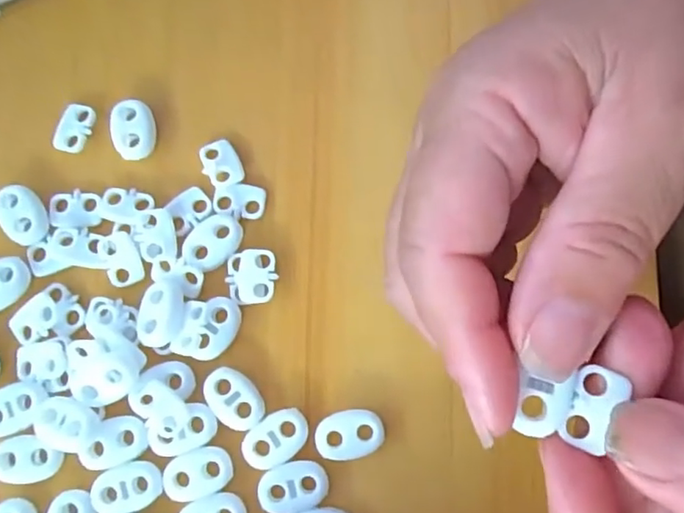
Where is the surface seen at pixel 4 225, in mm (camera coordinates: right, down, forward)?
(-117, -11, 204)

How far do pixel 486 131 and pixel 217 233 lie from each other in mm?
114

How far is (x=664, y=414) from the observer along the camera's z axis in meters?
0.12

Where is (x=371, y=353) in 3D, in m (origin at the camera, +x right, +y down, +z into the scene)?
(0.010, 0.034, 0.202)

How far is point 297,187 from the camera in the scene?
0.700 feet

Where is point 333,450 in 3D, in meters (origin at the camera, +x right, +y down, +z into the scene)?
(-0.003, 0.063, 0.188)

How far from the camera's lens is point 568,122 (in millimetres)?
122

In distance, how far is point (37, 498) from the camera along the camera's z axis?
189mm

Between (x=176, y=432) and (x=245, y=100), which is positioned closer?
(x=176, y=432)

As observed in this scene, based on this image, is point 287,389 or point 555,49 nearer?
point 555,49

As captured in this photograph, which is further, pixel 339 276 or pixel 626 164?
pixel 339 276

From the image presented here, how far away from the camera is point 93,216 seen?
0.21 meters

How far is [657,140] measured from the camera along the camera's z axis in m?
0.12

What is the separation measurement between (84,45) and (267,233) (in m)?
0.10

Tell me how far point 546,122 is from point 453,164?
0.070 ft

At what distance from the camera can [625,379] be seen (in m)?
0.13

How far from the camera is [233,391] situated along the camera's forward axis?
193mm

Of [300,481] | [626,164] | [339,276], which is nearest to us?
[626,164]

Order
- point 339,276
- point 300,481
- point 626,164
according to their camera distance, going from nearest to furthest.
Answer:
point 626,164 < point 300,481 < point 339,276

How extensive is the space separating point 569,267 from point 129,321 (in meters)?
0.14

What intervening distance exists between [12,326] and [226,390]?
0.254ft

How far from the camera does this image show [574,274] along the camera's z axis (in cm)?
11.7
